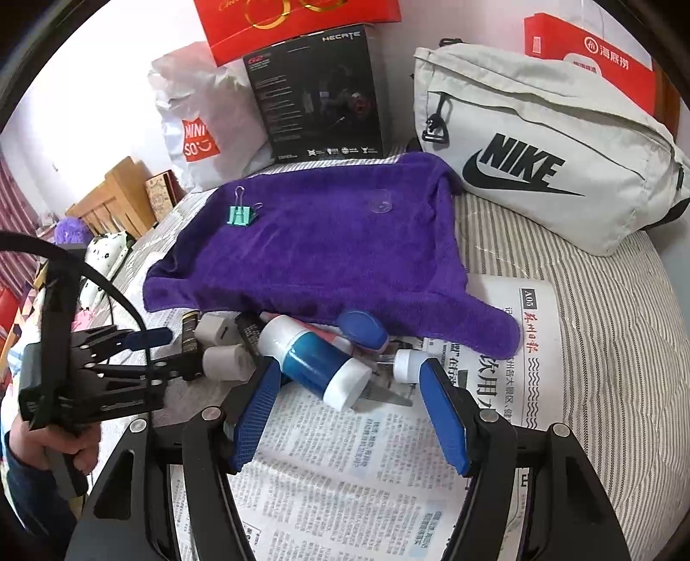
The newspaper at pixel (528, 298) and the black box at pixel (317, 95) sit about 39.9 cm from each other.
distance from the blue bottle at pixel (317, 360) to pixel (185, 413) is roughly 13.8 cm
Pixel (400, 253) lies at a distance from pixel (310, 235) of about 10.4 cm.
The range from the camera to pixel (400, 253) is 24.9 cm.
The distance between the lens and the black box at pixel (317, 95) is 32.9 cm.
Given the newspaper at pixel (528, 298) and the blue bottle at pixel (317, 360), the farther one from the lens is the newspaper.
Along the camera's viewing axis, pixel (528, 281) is 19.8 cm out.
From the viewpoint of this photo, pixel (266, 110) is 36.6 cm away.
